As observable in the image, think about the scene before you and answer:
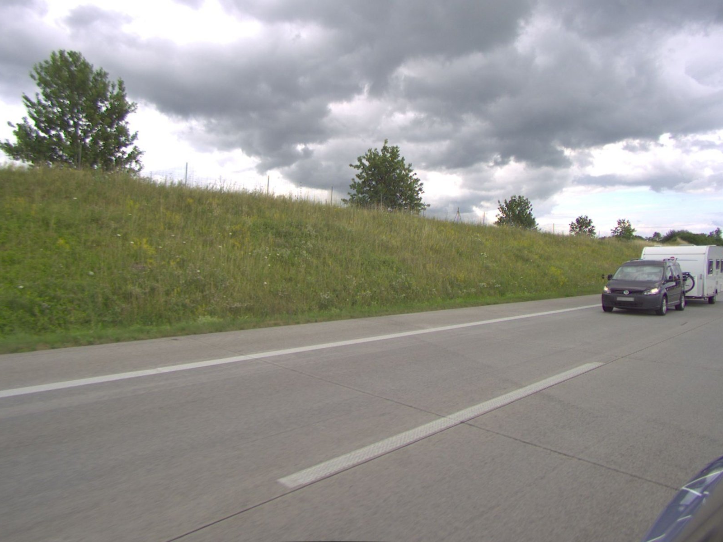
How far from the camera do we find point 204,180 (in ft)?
74.4

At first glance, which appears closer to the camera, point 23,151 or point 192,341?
point 192,341

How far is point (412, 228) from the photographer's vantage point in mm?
30085

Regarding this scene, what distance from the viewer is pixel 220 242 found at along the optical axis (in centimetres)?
1807

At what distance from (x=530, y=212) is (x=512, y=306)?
45.8 metres

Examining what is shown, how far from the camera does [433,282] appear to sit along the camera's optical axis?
2243 cm

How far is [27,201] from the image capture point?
15.4m

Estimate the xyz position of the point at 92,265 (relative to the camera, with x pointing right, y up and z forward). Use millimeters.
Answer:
(-8154, 159, 13158)

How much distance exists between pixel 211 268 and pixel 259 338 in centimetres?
710

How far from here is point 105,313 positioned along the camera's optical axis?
11.5 metres

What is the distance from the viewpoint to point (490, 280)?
25674 millimetres

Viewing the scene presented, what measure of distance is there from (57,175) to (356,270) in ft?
42.3

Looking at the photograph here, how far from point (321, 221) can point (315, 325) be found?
518 inches

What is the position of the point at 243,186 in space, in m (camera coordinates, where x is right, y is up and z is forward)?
(-6.36, 4.38, 23.84)

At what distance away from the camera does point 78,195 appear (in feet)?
54.9

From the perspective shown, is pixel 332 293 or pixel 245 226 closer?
pixel 332 293

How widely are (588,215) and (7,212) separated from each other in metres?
82.1

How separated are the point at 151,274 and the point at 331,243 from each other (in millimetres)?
9694

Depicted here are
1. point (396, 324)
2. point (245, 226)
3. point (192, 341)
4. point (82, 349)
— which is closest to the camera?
point (82, 349)

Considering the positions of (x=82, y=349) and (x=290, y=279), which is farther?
(x=290, y=279)

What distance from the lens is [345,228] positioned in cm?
2447

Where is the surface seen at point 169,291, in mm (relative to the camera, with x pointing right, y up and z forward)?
(-5910, -588, 13451)

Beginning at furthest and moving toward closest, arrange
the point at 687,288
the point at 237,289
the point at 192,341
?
the point at 687,288, the point at 237,289, the point at 192,341
